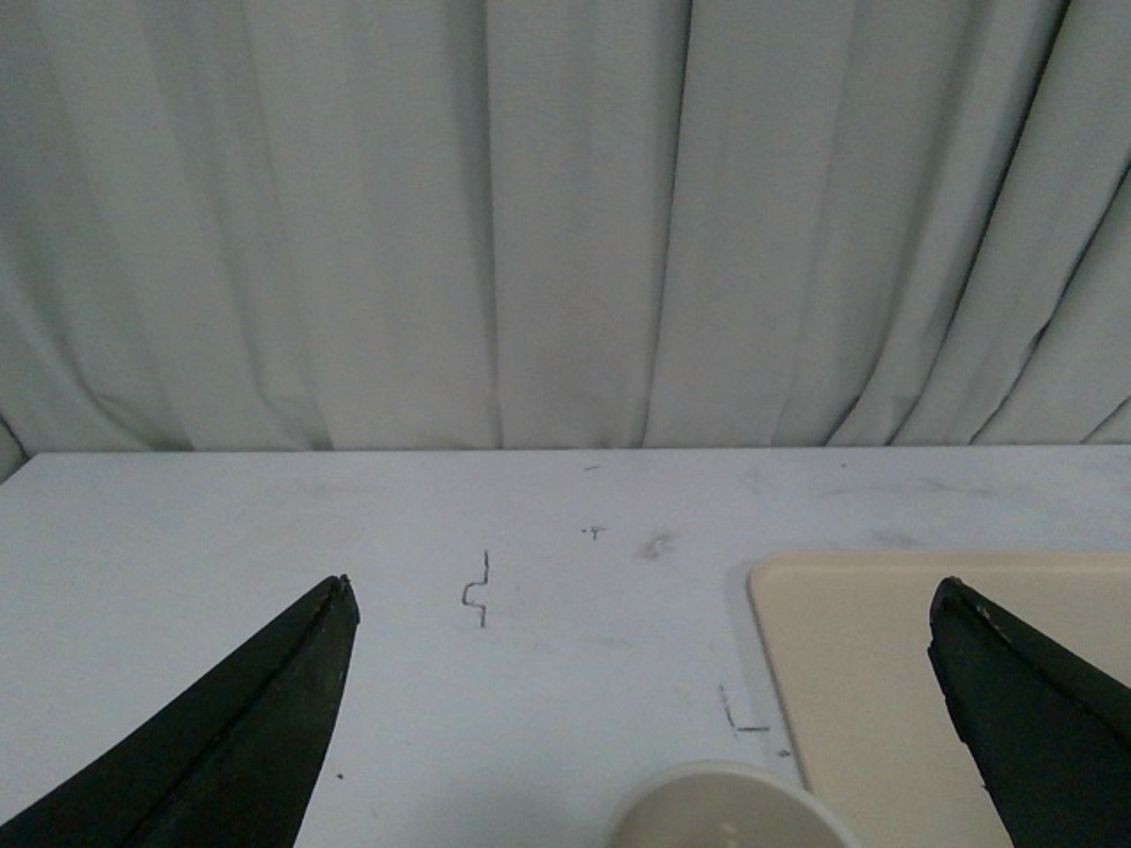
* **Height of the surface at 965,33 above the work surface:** 31.6 centimetres
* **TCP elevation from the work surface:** 25.6 centimetres
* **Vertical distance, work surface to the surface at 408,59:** 30.0 centimetres
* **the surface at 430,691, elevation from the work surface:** 0.0 centimetres
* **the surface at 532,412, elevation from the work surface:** 5.1 centimetres
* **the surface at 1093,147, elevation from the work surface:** 25.4 centimetres
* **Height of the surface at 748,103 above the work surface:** 27.8 centimetres
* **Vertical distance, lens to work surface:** 32.8 centimetres
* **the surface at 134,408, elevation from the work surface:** 5.2 centimetres
